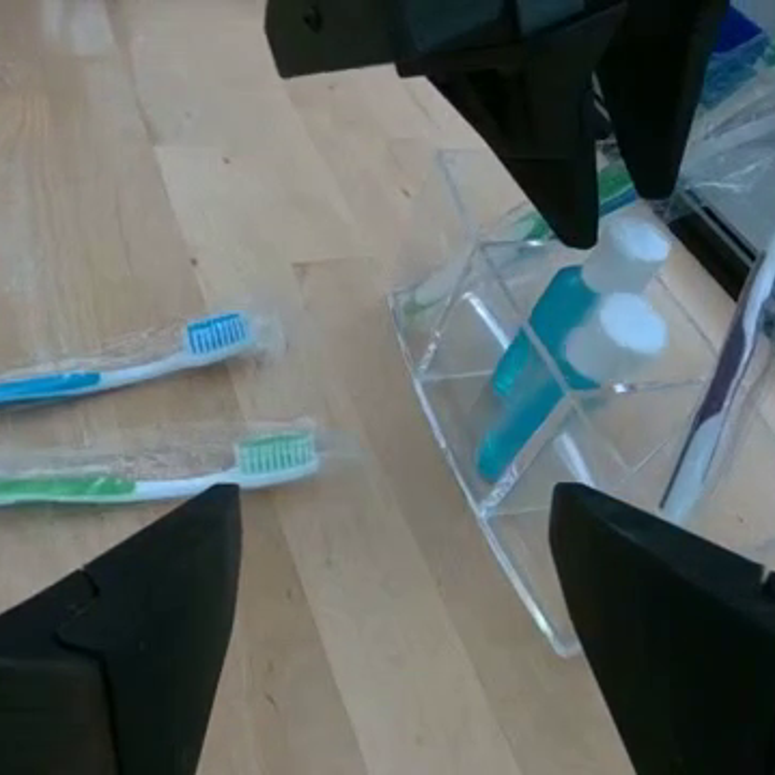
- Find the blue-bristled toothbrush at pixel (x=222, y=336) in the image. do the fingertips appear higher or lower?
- In the image, the fingertips appear lower than the blue-bristled toothbrush at pixel (x=222, y=336).
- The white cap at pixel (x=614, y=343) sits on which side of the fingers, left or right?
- Right, no doubt.
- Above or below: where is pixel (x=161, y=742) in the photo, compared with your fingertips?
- In the photo, pixel (x=161, y=742) is below the fingertips.
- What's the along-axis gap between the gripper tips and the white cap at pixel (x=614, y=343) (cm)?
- About 11.2 centimetres.
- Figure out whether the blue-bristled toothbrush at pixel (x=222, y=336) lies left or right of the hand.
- Confirmed: left.
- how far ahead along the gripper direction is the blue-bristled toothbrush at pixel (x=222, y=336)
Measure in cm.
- It's 17.5 centimetres.
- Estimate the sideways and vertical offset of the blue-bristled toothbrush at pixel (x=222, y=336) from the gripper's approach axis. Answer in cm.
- You'd move 5.4 centimetres left and 2.3 centimetres down.
